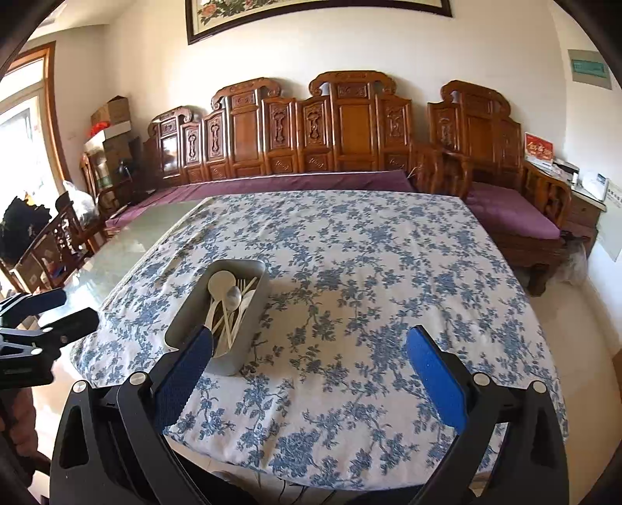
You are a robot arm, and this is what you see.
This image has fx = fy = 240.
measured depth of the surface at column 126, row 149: 58.3 inches
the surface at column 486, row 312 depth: 13.4 inches
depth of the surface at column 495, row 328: 12.2 inches
